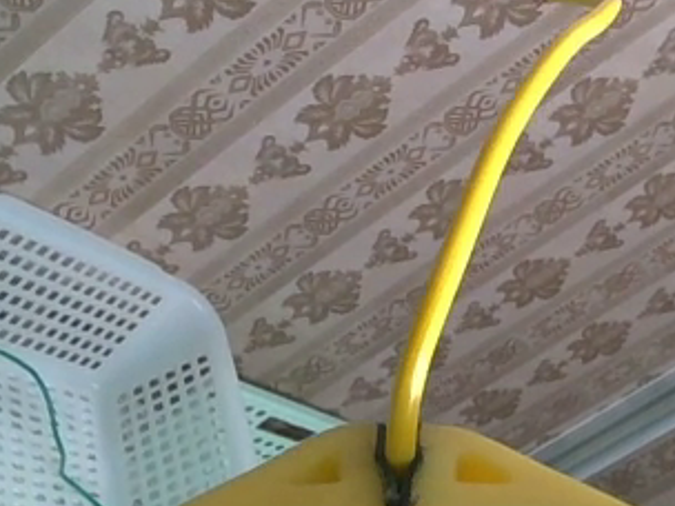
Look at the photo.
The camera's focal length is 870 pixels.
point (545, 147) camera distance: 66.7 cm
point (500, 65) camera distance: 59.9 cm
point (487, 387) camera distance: 89.7 cm
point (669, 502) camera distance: 92.7 cm
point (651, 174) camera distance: 71.4 cm
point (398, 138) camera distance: 63.0 cm
